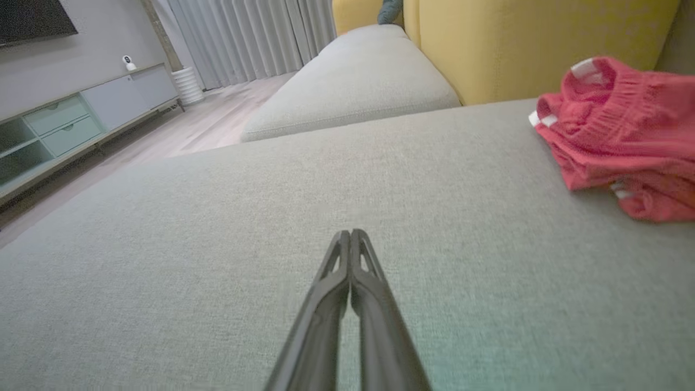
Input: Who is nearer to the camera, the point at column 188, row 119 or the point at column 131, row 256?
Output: point at column 131, row 256
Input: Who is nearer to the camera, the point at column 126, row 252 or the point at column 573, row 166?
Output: point at column 573, row 166
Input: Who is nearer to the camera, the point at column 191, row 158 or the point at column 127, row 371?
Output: point at column 127, row 371
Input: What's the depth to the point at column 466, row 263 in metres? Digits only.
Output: 0.176
